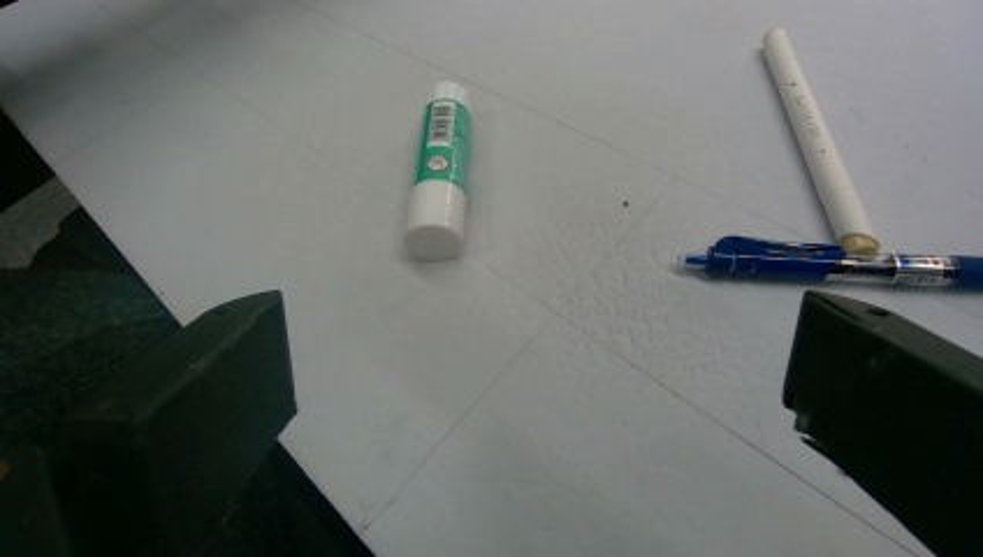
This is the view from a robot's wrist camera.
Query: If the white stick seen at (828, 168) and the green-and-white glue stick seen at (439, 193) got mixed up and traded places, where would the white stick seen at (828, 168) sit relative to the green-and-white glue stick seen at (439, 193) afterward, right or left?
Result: left
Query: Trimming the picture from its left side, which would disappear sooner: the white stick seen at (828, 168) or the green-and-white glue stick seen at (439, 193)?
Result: the green-and-white glue stick
